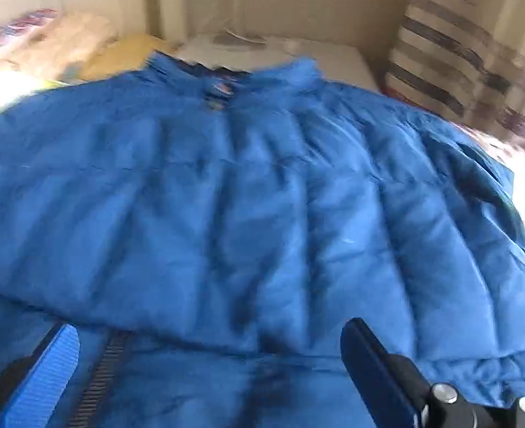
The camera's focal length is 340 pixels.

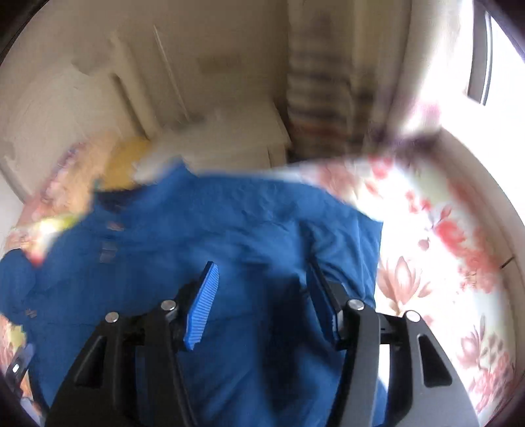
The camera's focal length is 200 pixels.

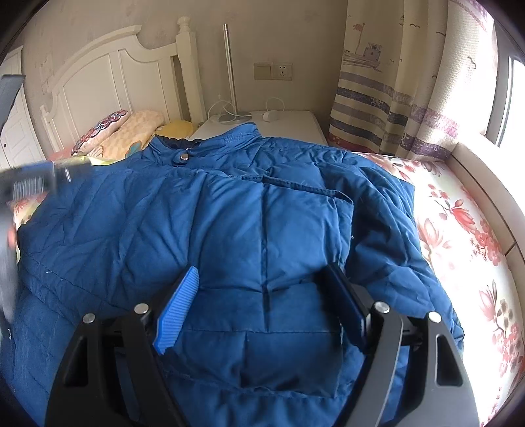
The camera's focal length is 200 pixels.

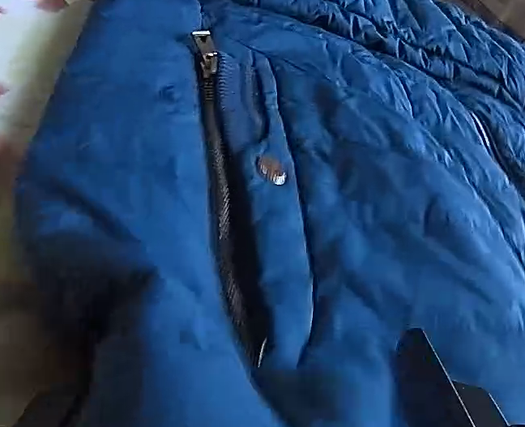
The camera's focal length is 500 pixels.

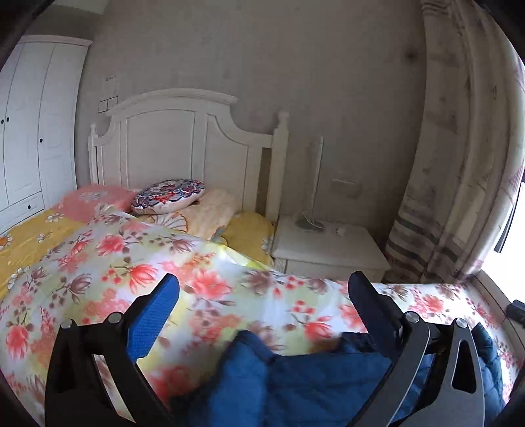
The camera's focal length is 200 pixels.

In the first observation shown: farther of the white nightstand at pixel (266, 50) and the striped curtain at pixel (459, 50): white nightstand
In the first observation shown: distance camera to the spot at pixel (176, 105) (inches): 11
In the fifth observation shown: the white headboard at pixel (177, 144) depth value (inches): 42
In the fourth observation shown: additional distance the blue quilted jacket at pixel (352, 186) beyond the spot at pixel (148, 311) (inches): 4
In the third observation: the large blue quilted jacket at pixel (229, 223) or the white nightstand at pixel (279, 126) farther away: white nightstand
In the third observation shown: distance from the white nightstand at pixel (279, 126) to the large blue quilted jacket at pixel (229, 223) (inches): 29
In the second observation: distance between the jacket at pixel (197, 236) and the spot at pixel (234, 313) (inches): 3
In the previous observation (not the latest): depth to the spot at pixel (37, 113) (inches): 8
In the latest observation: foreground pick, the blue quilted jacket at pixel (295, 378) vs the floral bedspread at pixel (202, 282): blue quilted jacket
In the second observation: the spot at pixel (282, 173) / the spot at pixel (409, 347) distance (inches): 9
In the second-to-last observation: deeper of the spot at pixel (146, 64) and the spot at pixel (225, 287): spot at pixel (146, 64)
